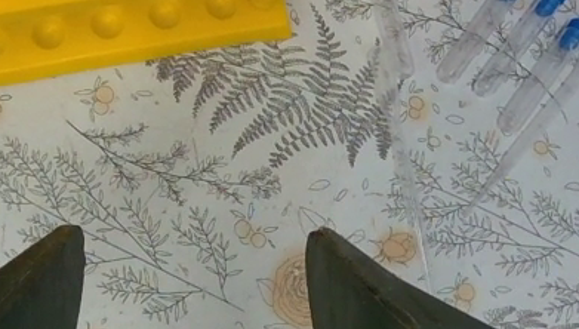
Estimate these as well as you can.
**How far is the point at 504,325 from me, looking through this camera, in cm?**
37.4

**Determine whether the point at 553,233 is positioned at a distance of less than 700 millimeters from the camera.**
Yes.

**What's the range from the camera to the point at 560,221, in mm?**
393

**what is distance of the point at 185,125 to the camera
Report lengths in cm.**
35.1

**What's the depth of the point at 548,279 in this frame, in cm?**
38.5

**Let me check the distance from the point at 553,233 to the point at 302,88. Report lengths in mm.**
166

